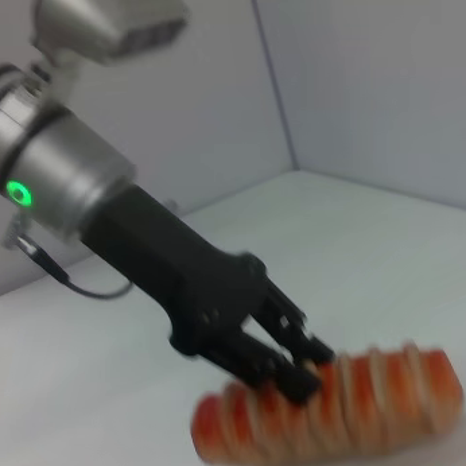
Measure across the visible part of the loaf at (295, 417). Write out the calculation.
Actual size ≈ 14.5 cm
Opposite edges: (193, 438), (460, 385)
Size in pixels = √((460 − 193)² + (438 − 385)²) = 272 px
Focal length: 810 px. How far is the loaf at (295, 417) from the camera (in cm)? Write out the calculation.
Distance from the camera = focal length × actual size ÷ size in pixels = 810 × 14.5 ÷ 272 = 43.2 cm
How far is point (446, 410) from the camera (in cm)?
41.4
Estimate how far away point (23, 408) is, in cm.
63.4
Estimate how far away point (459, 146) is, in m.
0.716
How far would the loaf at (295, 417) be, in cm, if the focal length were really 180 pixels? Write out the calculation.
Distance from the camera = focal length × actual size ÷ size in pixels = 180 × 14.5 ÷ 272 = 9.6 cm
